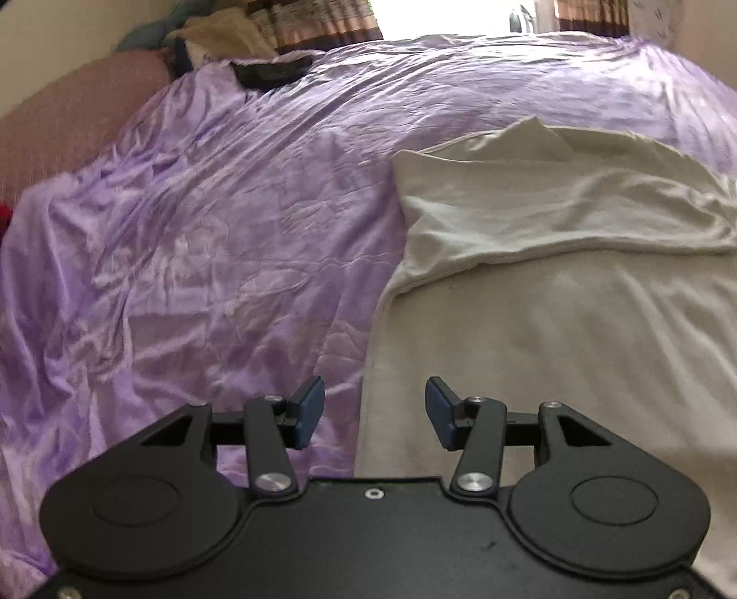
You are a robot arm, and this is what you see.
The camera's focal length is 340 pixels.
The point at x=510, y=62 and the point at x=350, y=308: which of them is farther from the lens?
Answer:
The point at x=510, y=62.
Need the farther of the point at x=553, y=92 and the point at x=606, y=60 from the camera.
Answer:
The point at x=606, y=60.
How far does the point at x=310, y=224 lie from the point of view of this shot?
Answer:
384mm.
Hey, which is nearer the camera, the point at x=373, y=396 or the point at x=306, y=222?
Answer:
The point at x=373, y=396.
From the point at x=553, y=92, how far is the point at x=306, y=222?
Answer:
521mm.
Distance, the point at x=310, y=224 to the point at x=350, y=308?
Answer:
143mm.
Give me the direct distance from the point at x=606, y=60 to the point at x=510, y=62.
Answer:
354mm.
